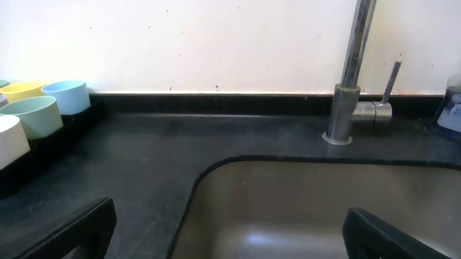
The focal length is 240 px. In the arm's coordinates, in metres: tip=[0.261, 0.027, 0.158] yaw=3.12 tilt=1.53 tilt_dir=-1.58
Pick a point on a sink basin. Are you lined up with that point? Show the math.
Sink basin: pixel (302, 208)
Spot straight below the gripper: below the picture
Error right in the picture ≈ 0.100 m
Error up in the picture ≈ 0.212 m
Picture right, in the arm's axes = (cos(yaw), sin(yaw)) = (cos(3.12), sin(3.12)) = (-1.000, 0.022)
Picture up, in the arm's axes = (-sin(yaw), cos(yaw)) = (-0.022, -1.000)
Move = error right × picture right + error up × picture up = 0.100 × (-1.000, 0.022) + 0.212 × (-0.022, -1.000) = (-0.105, -0.210) m
New position = tip + move = (0.261, 0.027) + (-0.105, -0.210) = (0.156, -0.183) m
Distance to move = √((-0.105)² + (-0.210)²) = 0.235 m
Lined up (within 0.02 m)? 0.235 ≥ 0.02, so no
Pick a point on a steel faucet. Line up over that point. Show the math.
Steel faucet: pixel (349, 72)
Spot straight below the gripper: below the picture
Error right in the picture ≈ 0.170 m
Error up in the picture ≈ 0.285 m
Picture right, in the arm's axes = (cos(yaw), sin(yaw)) = (cos(3.12), sin(3.12)) = (-1.000, 0.022)
Picture up, in the arm's axes = (-sin(yaw), cos(yaw)) = (-0.022, -1.000)
Move = error right × picture right + error up × picture up = 0.170 × (-1.000, 0.022) + 0.285 × (-0.022, -1.000) = (-0.176, -0.281) m
New position = tip + move = (0.261, 0.027) + (-0.176, -0.281) = (0.085, -0.254) m
Distance to move = √((-0.176)² + (-0.281)²) = 0.332 m
Lined up already (within 0.02 m)? 0.332 ≥ 0.02, so no
